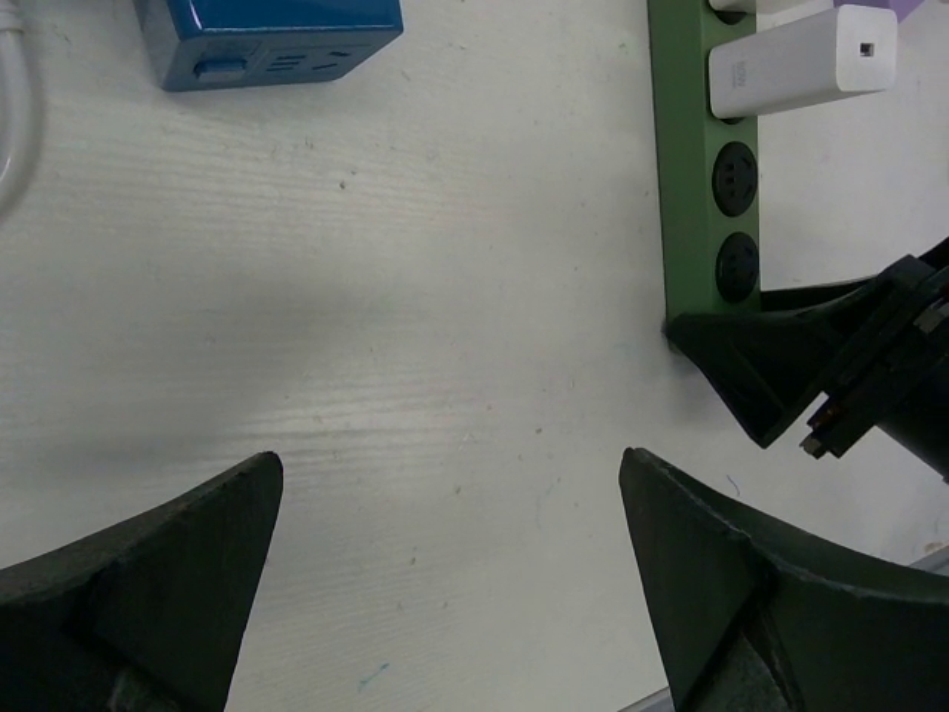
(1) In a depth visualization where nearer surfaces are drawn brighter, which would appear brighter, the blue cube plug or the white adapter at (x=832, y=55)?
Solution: the blue cube plug
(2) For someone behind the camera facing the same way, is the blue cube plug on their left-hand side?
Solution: yes
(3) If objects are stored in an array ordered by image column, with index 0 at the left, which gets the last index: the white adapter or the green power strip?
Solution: the white adapter
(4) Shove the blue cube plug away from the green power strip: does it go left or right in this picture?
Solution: left
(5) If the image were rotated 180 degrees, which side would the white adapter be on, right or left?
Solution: left
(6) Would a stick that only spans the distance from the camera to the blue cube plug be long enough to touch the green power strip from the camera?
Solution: no
